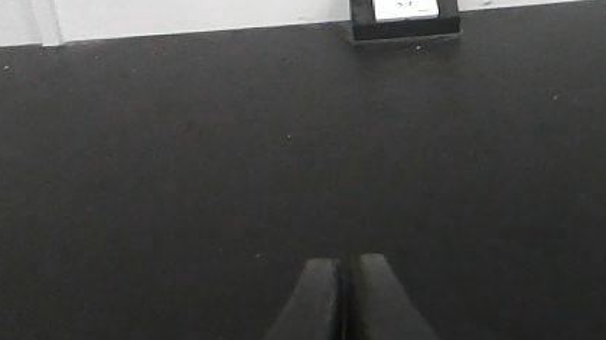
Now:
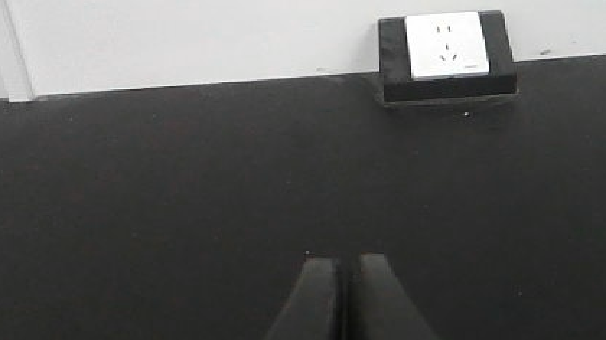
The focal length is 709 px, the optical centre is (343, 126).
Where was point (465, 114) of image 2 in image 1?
[418, 47]
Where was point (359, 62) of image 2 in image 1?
[334, 12]
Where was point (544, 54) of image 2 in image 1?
[486, 4]
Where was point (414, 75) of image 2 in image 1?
[377, 18]
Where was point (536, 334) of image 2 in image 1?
[454, 176]
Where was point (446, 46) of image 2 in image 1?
out of view
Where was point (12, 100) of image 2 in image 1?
[45, 44]
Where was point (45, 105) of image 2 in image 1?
[73, 49]
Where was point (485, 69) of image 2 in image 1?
[435, 13]
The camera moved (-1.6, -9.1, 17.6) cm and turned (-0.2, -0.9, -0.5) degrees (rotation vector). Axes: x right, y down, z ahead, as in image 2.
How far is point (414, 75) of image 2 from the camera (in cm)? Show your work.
Match in image 1: (377, 18)
Lens distortion: small
Without the rotation = (377, 18) rotated by (0.2, 0.9, 0.5) degrees = (389, 16)
Parallax in y = 16 − 75 = -59 px
Pixels from centre = 16 − 126 = -110 px
Depth = (focal length × move down − pixels from centre × move ahead) ÷ parallax = (709 × (-9.1) − (-110) × 17.6) ÷ (-59) = (-6451.9 − (-1936)) ÷ (-59) = -4515.9 ÷ (-59) = 76.5 cm
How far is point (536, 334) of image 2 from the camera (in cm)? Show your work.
Match in image 1: (454, 176)
Lens distortion: small
Without the rotation = (454, 176) rotated by (0.2, 0.9, 0.5) degrees = (465, 175)
Parallax in y = 175 − 334 = -159 px
Pixels from centre = 175 − 126 = 49 px
Depth = (focal length × move down − pixels from centre × move ahead) ÷ parallax = (709 × (-9.1) − 49 × 17.6) ÷ (-159) = (-6451.9 − 862.4) ÷ (-159) = -7314.3 ÷ (-159) = 46.0 cm
